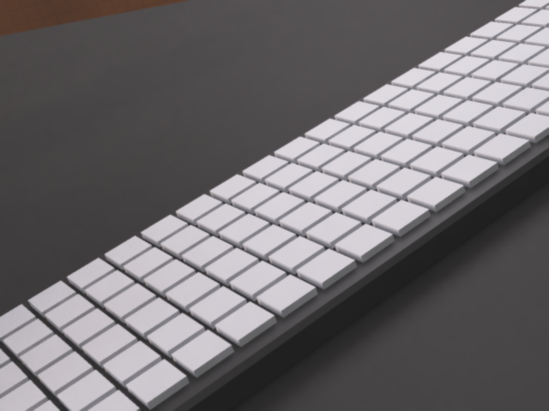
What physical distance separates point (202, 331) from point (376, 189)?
10.2cm

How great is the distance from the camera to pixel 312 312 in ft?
1.13

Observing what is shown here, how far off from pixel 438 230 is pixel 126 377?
0.415ft

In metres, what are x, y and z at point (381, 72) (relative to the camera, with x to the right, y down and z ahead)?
(0.060, -0.076, 0.557)

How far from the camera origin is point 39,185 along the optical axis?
1.868ft

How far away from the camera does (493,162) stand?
0.39 metres

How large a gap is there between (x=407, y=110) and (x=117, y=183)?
0.552 ft

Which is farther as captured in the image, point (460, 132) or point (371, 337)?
point (460, 132)

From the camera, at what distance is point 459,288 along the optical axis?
1.161ft

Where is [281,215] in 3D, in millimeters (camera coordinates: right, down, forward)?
(3, 4, 408)

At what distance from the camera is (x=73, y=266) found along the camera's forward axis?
465 millimetres

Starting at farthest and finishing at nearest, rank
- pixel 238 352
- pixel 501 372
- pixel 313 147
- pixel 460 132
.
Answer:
pixel 313 147
pixel 460 132
pixel 238 352
pixel 501 372

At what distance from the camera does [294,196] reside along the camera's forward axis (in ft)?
1.37

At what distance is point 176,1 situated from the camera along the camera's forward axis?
10.333 feet

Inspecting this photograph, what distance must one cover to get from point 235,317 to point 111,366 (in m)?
0.05

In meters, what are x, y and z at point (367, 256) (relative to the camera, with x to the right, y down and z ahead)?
(0.034, 0.019, 0.363)

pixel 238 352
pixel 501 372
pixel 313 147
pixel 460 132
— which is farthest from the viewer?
pixel 313 147

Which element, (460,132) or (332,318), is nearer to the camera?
(332,318)

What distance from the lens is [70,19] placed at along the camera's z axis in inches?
127.54

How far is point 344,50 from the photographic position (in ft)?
1.99

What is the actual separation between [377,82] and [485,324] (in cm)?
24.1

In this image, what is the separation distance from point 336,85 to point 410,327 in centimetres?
24.5
